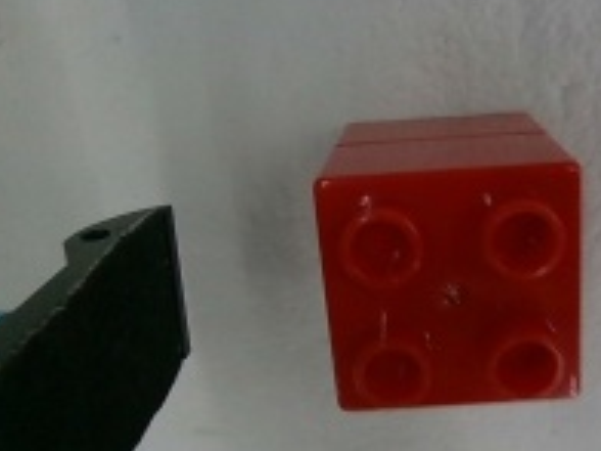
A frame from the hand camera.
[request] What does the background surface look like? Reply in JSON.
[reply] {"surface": "plain, pale grey-white"}
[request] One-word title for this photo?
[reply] Brick
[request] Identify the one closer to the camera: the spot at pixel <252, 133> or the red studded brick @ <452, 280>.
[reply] the red studded brick @ <452, 280>
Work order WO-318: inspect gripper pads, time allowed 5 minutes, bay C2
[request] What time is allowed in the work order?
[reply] 5 minutes
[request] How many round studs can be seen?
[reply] There are four round studs.
